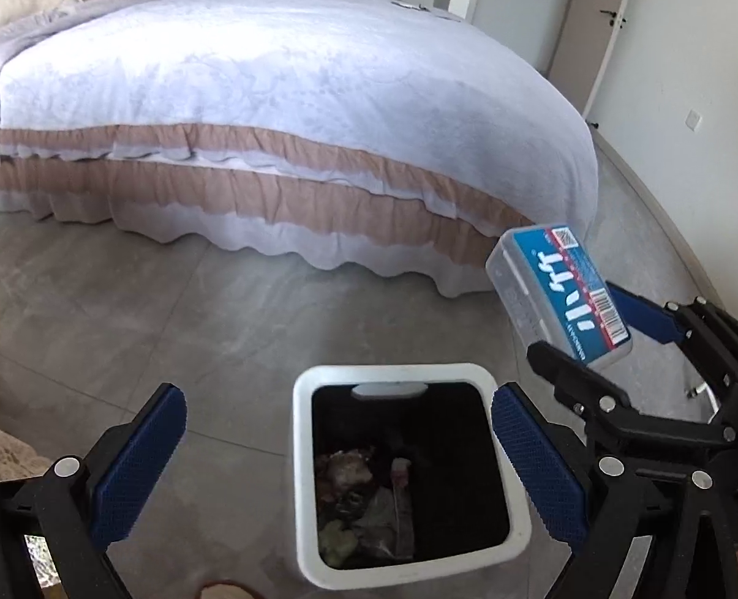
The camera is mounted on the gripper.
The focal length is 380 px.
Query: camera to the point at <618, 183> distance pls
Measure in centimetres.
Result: 174.1 cm
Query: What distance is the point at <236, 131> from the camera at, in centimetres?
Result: 57.4 cm
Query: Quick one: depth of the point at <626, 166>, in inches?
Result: 70.5 in
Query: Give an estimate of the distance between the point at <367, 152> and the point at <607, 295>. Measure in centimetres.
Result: 49.3 cm
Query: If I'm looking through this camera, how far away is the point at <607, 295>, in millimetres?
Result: 170 mm
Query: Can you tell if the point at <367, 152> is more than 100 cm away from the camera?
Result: No
